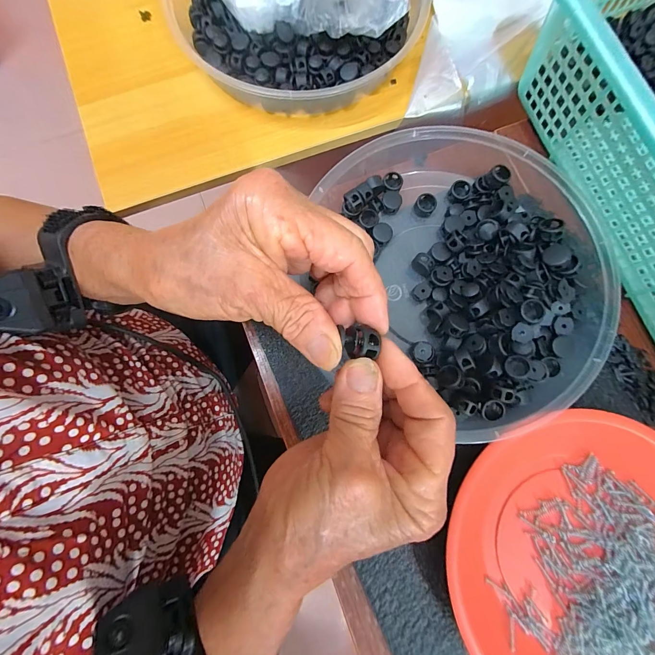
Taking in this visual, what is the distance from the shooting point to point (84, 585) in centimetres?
17.2

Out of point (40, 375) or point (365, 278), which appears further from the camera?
point (40, 375)

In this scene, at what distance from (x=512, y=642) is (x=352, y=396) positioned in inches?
8.59

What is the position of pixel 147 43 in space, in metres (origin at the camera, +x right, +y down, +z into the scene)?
(-0.180, -0.284, 0.310)

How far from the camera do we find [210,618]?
160mm

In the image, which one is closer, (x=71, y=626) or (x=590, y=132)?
(x=71, y=626)

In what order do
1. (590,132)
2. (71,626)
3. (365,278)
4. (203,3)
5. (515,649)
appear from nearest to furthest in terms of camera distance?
(365,278), (71,626), (515,649), (590,132), (203,3)

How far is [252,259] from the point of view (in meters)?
0.125

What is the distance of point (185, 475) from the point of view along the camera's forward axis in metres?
0.263

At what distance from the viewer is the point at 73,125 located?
3.353 ft

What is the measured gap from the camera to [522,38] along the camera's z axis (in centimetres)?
29.3

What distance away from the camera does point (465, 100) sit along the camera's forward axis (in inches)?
12.06

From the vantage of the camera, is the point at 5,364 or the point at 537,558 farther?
the point at 537,558

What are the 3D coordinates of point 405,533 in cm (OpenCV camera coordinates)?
(3.3, 8.7, 13.1)

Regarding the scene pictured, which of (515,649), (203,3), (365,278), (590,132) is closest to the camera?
(365,278)

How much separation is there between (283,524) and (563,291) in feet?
0.786

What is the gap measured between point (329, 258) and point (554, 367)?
20.7 cm

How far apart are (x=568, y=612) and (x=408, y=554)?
0.112 meters

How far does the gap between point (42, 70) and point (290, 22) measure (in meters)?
1.223

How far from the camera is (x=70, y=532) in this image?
0.178 m

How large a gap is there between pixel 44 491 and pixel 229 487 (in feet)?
0.516

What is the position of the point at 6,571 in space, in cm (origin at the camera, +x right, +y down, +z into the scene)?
(-15.7, 12.0, 15.3)

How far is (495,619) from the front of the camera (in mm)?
211
